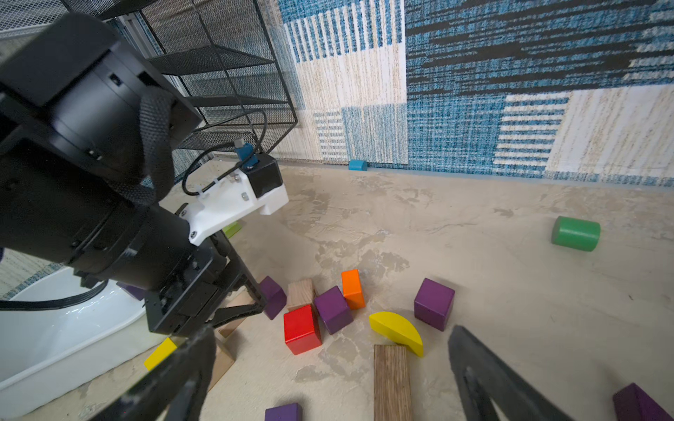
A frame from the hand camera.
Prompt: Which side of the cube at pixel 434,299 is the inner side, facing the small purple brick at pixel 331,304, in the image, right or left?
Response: Left.

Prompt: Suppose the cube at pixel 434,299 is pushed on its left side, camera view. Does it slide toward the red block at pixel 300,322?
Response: No.

